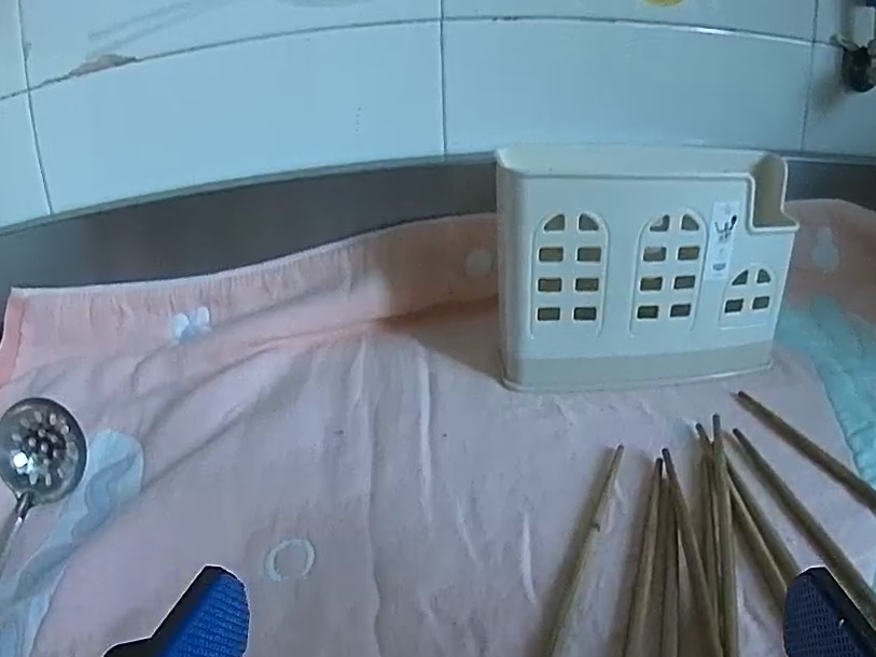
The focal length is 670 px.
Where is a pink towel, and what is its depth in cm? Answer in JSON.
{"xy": [314, 427], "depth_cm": 38.6}
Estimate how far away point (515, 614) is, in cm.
27.8
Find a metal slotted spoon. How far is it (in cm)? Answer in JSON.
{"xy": [38, 446], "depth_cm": 31.9}
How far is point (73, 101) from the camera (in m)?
0.389
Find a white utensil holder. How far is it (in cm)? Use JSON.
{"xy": [643, 266], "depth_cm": 38.5}
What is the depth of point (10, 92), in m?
0.365
